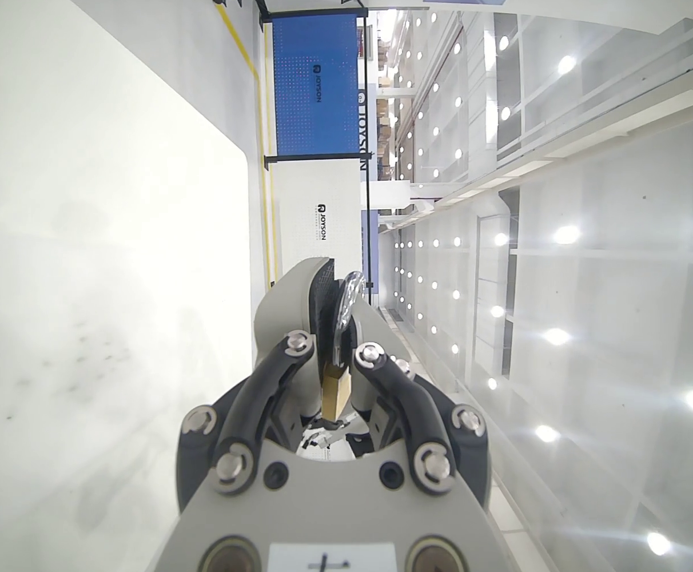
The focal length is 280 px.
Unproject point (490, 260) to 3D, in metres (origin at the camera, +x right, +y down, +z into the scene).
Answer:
(3.605, -0.636, 6.846)

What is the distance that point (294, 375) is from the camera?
0.283ft

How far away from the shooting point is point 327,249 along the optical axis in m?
3.043

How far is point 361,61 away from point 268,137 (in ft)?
4.097

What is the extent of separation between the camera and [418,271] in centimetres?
939.2

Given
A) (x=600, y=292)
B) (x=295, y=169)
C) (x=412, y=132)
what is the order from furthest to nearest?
(x=412, y=132) > (x=600, y=292) > (x=295, y=169)

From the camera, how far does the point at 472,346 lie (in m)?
7.169

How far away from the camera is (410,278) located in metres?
9.558

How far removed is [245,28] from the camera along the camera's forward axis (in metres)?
2.153

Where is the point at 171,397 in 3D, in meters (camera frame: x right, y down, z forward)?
(-0.241, 0.154, 0.364)

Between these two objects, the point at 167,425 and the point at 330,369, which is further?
the point at 167,425

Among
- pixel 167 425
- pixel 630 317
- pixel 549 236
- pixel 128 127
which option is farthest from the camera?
pixel 549 236

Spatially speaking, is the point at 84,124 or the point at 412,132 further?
the point at 412,132

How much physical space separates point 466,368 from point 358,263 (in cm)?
585.3

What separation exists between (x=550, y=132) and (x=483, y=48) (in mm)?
3075

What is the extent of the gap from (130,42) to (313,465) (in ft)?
5.490

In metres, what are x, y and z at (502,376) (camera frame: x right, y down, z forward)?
(3.689, 2.137, 6.409)

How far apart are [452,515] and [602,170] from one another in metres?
6.466

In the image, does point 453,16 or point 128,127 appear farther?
point 453,16

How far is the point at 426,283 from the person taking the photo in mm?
8961

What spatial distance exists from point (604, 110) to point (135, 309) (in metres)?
5.901

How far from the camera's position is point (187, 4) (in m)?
1.364

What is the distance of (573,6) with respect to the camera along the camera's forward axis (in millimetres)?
2264
